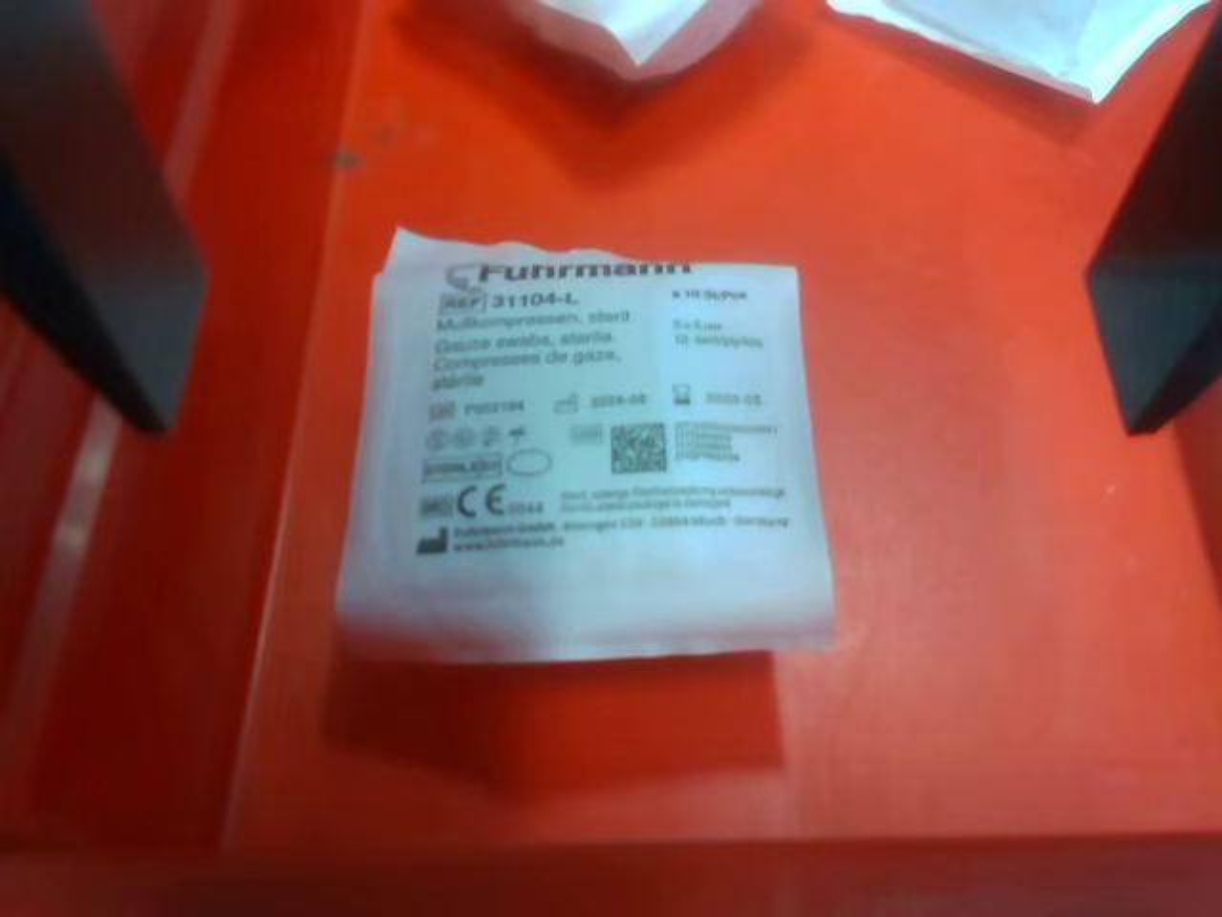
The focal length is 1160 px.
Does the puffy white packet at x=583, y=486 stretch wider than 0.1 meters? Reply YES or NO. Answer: NO
